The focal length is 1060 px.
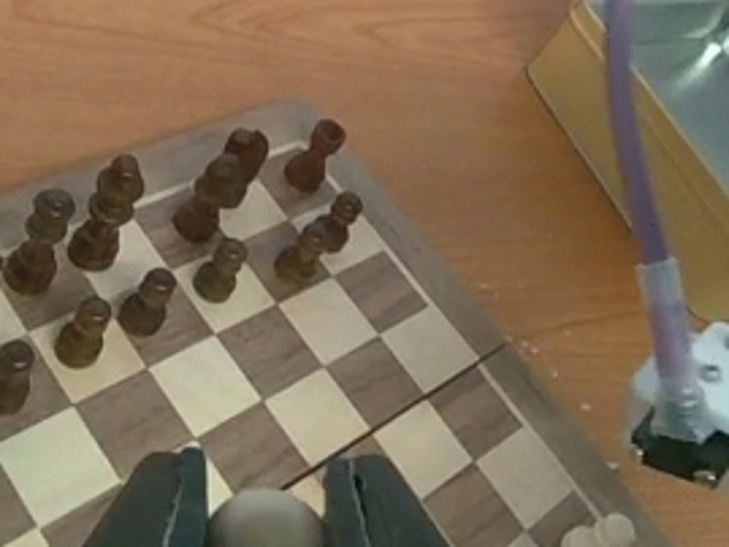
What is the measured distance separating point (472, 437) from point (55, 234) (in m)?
0.175

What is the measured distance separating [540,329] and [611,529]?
0.127 m

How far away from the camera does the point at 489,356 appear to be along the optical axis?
0.443m

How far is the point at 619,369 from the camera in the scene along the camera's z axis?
0.505 m

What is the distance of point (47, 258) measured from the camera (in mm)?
355

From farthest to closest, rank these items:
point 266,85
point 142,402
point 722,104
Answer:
point 722,104 > point 266,85 > point 142,402

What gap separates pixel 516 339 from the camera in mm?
488

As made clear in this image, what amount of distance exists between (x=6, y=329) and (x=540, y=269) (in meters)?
0.265

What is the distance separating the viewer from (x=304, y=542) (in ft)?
0.292

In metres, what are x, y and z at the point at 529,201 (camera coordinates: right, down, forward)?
(0.083, -0.037, 0.546)

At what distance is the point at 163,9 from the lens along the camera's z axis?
50.6 centimetres

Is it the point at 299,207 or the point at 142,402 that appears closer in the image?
the point at 142,402

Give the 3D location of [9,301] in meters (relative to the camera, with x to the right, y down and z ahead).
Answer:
(-0.122, 0.010, 0.359)

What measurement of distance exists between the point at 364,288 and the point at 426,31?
0.707ft

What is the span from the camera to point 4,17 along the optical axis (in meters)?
0.458

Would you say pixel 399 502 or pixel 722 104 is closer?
pixel 399 502

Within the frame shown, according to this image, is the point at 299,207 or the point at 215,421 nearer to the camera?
the point at 215,421

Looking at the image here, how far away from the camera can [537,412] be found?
43.7 centimetres

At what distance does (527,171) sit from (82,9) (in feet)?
0.788

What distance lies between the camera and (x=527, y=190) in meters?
0.549

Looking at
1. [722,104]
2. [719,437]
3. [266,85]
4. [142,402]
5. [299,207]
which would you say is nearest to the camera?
[719,437]

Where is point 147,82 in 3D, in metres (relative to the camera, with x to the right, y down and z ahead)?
(-0.100, -0.087, 0.475)

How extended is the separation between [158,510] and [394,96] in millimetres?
480
